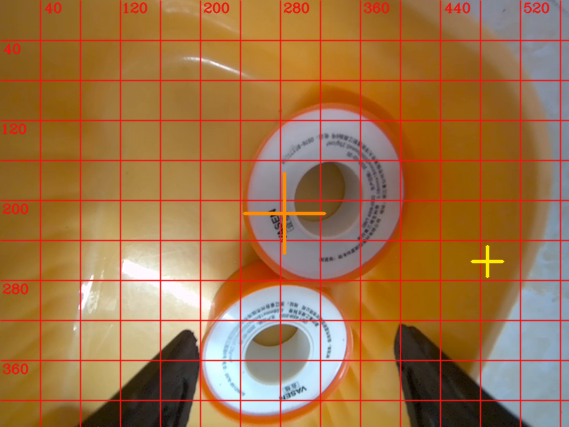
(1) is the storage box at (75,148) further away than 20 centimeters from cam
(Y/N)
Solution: N
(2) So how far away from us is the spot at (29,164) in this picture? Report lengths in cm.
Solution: Approximately 8.9 centimeters
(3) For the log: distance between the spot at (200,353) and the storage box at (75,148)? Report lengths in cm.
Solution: Approximately 9.5 centimeters
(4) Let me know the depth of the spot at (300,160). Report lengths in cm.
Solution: Approximately 9.8 centimeters
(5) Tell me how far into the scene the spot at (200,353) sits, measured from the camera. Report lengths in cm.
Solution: Approximately 10.8 centimeters
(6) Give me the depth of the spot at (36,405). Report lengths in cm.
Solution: Approximately 11.9 centimeters
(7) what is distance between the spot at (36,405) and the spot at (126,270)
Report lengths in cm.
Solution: Approximately 6.7 centimeters
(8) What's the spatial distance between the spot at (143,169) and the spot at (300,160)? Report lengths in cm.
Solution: Approximately 7.2 centimeters
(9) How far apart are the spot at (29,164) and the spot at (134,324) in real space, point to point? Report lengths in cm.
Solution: Approximately 8.2 centimeters
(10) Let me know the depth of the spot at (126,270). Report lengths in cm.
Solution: Approximately 12.3 centimeters
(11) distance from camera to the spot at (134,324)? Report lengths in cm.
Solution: Approximately 13.0 centimeters
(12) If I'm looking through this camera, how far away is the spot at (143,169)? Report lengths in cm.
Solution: Approximately 11.3 centimeters
